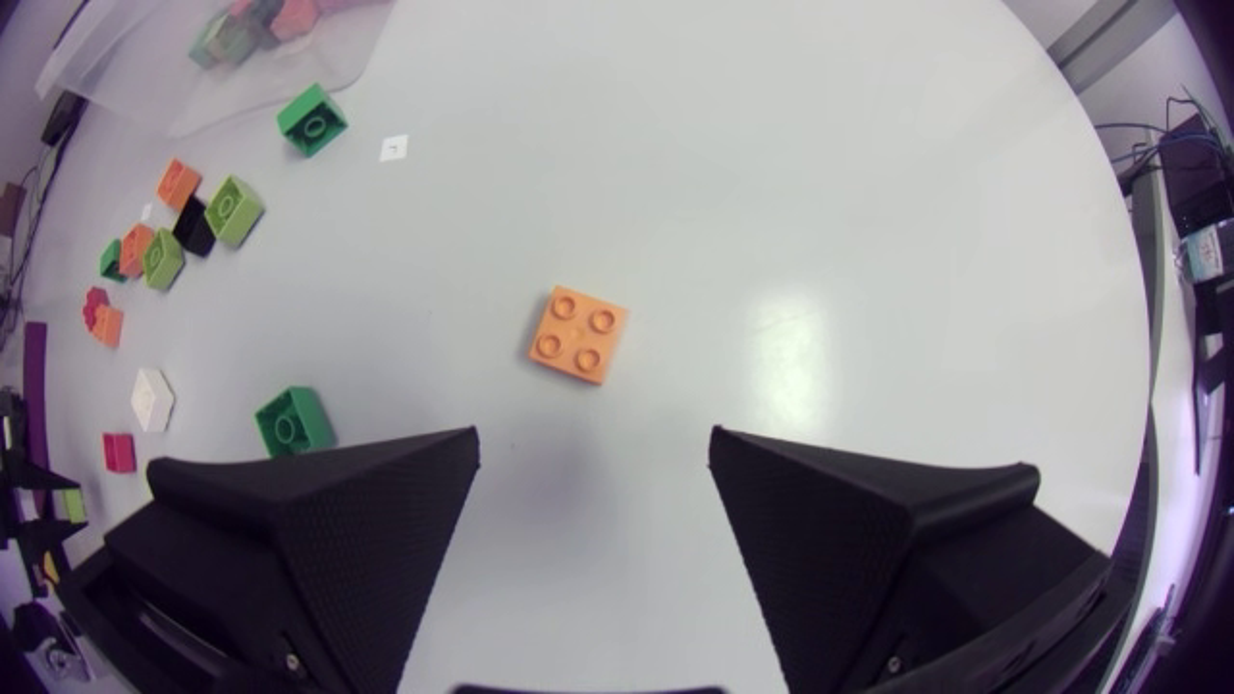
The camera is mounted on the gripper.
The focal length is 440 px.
To grasp the orange duplo brick at (581, 320), the gripper must open about 31 millimeters.
The distance from the orange duplo brick at (581, 320) to the square green plastic duplo brick at (311, 118) is 194 millimeters.
